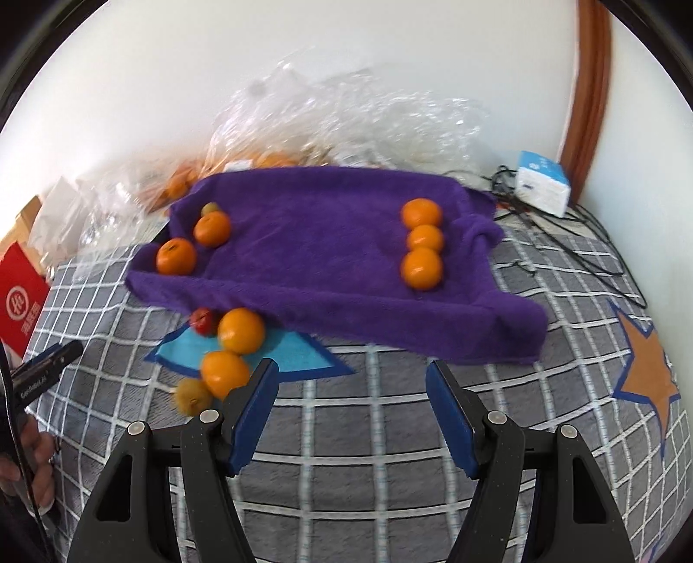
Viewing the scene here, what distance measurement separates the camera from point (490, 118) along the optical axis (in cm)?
36.1

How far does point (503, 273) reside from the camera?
0.743 ft

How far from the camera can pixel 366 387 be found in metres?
0.17

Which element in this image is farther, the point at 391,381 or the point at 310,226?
the point at 310,226

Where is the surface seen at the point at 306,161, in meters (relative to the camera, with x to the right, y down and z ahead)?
(-0.063, -0.187, 0.339)

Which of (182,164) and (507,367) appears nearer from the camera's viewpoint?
(507,367)

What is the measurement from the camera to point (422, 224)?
245mm

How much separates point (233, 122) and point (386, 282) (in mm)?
365

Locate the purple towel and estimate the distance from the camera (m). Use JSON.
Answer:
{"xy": [325, 251], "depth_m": 0.247}

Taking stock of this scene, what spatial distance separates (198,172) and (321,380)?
40.7 centimetres

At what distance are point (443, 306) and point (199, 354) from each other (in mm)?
183

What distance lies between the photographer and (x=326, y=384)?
170 mm

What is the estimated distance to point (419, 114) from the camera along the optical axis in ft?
1.01

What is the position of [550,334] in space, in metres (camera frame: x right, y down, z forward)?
(0.166, 0.033, 0.176)

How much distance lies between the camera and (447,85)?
32.6 cm

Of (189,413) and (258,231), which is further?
(258,231)

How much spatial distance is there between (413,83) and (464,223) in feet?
0.97

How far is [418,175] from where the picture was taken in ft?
0.95
